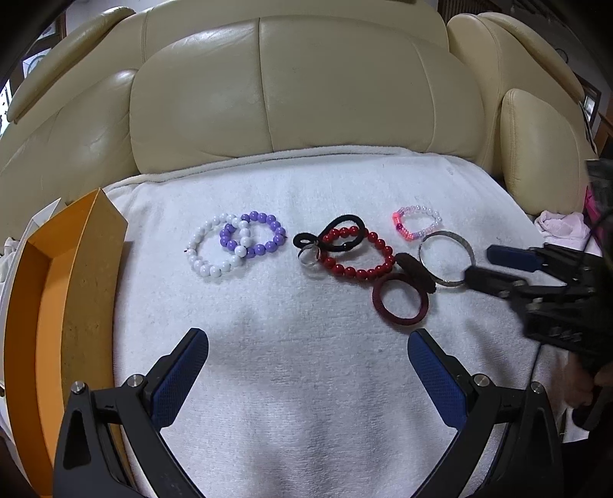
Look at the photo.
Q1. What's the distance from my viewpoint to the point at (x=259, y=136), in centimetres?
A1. 28.1 cm or so.

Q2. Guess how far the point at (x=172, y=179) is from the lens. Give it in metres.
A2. Around 0.286 m.

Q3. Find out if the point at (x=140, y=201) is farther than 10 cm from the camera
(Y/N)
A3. Y

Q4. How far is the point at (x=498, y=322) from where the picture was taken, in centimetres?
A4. Around 15.6 cm.

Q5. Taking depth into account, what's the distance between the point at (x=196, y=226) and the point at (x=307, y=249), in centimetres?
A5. That's roughly 11.8 cm.

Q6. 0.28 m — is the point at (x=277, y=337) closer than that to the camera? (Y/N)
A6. Y

